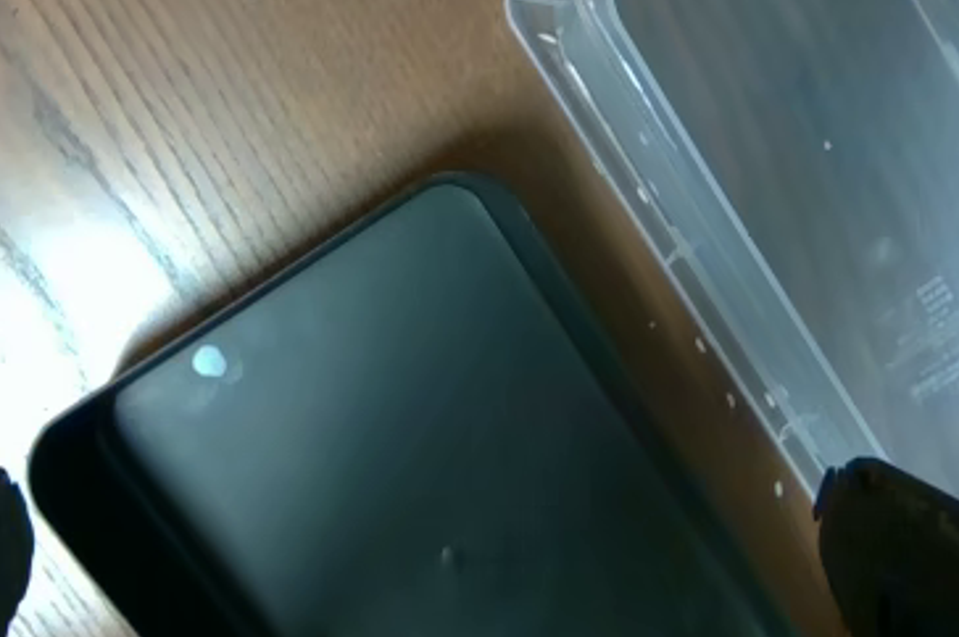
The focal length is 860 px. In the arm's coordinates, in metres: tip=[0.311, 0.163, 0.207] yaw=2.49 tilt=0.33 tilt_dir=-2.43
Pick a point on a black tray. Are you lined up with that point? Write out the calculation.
Black tray: at (412, 443)
Going straight down, the gripper lands at: (372, 220)
Offset right in the picture ≈ 0.015 m
Offset up in the picture ≈ -0.087 m
Picture right, in the arm's axes = (cos(yaw), sin(yaw)) = (cos(2.49), sin(2.49)) = (-0.795, 0.606)
Picture up, in the arm's axes = (-sin(yaw), cos(yaw)) = (-0.606, -0.795)
Move = offset right × picture right + offset up × picture up = 0.015 × (-0.795, 0.606) + (-0.087) × (-0.606, -0.795) = (0.041, 0.078) m
New position = tip + move = (0.311, 0.163) + (0.041, 0.078) = (0.352, 0.241) m
Length of the move = √(0.041² + 0.078²) = 0.088 m
Lined up (within 0.02 m)? 0.088 ≥ 0.02, so no
